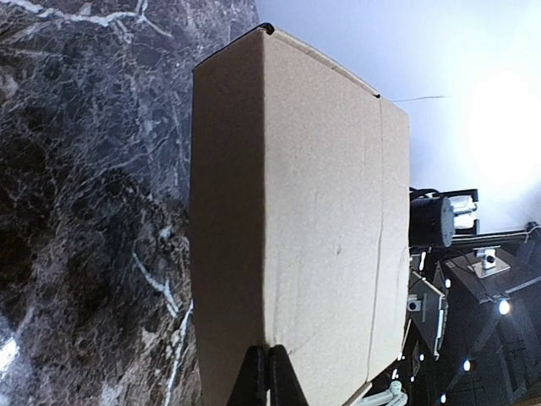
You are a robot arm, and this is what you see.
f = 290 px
> does the spot at pixel (x=467, y=386) sit further than 1 metre away from the lens
Reply YES or NO.
YES
> Could you work out the distance between the spot at pixel (x=467, y=386) and the spot at pixel (x=220, y=225) in metres? Round it. Digits only.
4.57
> Camera-to-spot at pixel (x=62, y=343) range in metres? Round it. Digits only.
0.11
> What's the z-distance of the spot at pixel (x=237, y=102) from the camera in metres? Round it. Digits only.
0.09
> Camera-wise, the spot at pixel (x=118, y=352) or the spot at pixel (x=220, y=225), which is closer?
spot at pixel (x=220, y=225)
> Depth reading at the spot at pixel (x=158, y=249) in metres? Round it. Digits only.
0.20
